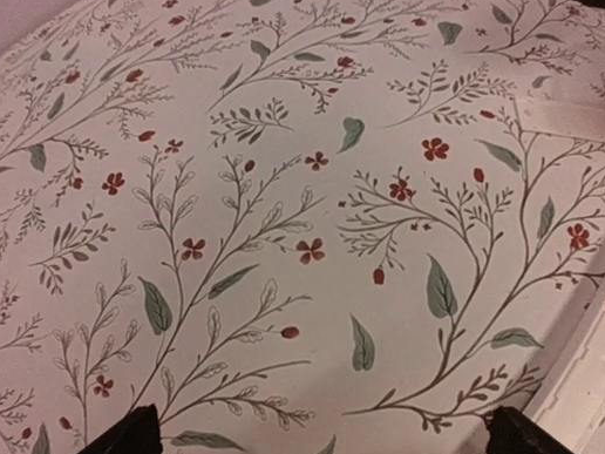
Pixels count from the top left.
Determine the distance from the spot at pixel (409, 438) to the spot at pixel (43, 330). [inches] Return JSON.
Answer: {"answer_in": 8.0}
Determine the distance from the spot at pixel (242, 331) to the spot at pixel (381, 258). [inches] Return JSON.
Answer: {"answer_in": 3.0}
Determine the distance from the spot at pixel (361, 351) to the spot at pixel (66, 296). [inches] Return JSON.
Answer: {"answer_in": 6.6}
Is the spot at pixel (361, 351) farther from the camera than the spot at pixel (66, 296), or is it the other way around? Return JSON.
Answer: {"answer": "spot at pixel (66, 296)"}
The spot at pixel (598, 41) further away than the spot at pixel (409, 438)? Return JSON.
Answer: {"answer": true}
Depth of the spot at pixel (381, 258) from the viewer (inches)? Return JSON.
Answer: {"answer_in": 7.5}
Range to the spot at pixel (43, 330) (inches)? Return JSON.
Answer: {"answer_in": 7.6}
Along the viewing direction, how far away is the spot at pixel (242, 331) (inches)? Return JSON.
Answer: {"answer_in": 7.2}
